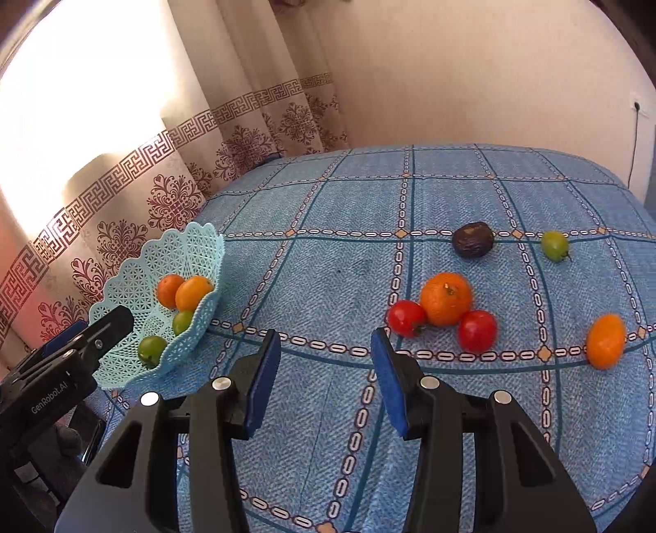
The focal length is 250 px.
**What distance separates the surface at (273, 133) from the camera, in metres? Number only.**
0.620

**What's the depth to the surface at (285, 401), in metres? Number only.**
0.158

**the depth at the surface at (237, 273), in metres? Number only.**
0.270

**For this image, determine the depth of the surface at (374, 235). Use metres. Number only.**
0.256

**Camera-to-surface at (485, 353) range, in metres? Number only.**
0.140

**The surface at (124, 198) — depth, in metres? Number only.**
0.347

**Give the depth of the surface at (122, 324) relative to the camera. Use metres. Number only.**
0.116

